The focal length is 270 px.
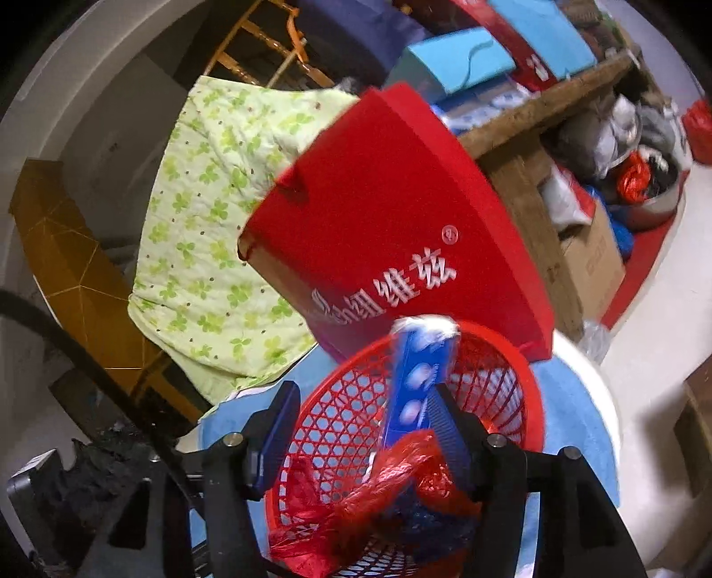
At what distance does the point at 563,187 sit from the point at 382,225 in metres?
0.546

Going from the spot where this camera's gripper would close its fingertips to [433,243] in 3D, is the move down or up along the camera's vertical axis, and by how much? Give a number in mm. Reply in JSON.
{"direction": "up", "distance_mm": 97}

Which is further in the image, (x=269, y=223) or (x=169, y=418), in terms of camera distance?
(x=169, y=418)

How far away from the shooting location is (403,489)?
134mm

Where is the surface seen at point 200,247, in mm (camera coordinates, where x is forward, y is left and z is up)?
(1074, 729, 299)

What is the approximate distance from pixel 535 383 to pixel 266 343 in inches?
41.24

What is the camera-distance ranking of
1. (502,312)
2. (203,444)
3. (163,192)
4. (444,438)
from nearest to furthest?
1. (444,438)
2. (502,312)
3. (203,444)
4. (163,192)

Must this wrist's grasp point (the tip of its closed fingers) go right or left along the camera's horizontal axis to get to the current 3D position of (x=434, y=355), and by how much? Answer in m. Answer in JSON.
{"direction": "right", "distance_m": 0.050}

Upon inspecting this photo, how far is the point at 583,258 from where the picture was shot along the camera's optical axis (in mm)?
528

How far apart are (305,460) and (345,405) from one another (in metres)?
0.078

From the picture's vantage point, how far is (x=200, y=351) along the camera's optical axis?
1.077 meters

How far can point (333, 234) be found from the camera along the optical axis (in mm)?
245

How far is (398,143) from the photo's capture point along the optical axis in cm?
17.6

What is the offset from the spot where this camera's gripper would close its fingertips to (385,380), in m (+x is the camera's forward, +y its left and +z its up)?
(0.172, -0.027, -0.039)

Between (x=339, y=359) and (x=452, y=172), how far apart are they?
1.593 feet

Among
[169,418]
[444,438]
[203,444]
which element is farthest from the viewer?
[169,418]

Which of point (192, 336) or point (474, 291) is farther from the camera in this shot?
point (192, 336)

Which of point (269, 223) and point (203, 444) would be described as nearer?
point (269, 223)

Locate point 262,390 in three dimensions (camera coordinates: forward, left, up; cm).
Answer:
(94.1, 36.4, -28.4)

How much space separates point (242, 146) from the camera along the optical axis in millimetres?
756

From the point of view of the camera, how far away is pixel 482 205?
0.204 meters

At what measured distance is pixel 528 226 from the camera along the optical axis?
420mm

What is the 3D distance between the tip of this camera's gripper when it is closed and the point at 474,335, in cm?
11.9

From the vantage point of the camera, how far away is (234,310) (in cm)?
112.8

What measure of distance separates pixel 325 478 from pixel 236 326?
1015mm

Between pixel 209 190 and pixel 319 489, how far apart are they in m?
1.248

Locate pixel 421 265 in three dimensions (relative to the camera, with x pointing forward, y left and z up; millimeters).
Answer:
(242, -55, 44)
